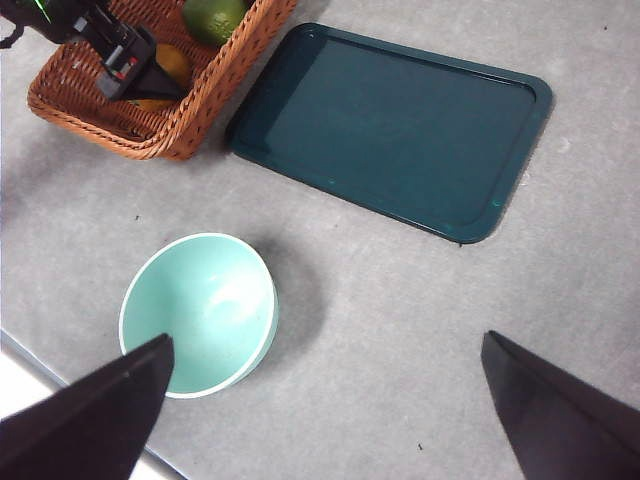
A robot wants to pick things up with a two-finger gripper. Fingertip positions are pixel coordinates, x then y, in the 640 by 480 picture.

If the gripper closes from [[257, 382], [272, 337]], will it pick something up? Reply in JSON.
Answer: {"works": false, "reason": "too_narrow"}

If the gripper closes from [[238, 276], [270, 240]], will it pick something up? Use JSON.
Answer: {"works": true}

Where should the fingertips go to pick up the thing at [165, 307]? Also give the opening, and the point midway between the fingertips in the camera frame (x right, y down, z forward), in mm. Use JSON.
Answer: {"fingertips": [[126, 354], [171, 345]], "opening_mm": 38, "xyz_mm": [-137, 85, 347]}

